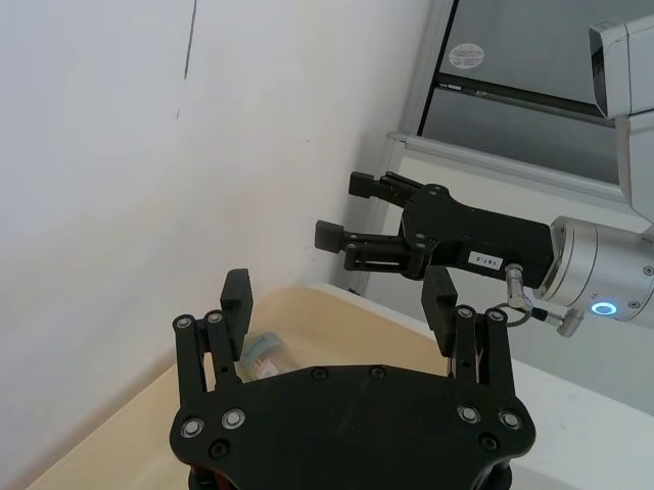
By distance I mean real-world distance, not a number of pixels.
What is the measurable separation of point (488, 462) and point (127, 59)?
249 mm

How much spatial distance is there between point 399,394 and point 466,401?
0.02 m

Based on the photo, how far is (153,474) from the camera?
0.33m

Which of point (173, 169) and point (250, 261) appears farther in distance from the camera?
point (250, 261)

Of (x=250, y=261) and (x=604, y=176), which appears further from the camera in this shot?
(x=604, y=176)

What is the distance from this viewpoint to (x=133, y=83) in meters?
0.23

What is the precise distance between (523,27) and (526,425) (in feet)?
2.80

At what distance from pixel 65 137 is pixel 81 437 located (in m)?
0.22

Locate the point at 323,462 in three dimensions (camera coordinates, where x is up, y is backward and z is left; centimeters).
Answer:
(-5.4, -10.0, 0.1)

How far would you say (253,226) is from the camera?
43.3 cm

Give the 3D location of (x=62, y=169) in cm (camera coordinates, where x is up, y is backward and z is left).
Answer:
(4.0, -21.0, 13.9)

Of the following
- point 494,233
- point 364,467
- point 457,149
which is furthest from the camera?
point 457,149

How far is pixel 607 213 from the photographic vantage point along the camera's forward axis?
0.66m

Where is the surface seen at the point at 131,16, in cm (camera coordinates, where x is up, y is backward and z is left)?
(12.2, -21.1, 10.3)

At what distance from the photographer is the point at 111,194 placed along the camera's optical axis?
0.807 ft

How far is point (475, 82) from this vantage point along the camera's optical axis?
2.639 ft

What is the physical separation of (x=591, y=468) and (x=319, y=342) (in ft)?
1.08

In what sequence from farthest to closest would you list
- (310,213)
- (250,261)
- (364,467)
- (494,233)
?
(310,213), (250,261), (494,233), (364,467)

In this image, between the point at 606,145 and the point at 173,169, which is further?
the point at 606,145

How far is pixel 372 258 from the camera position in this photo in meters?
0.25

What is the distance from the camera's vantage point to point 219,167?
33.8 centimetres

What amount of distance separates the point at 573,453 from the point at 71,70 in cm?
57.3

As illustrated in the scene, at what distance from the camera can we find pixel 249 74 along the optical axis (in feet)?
1.06
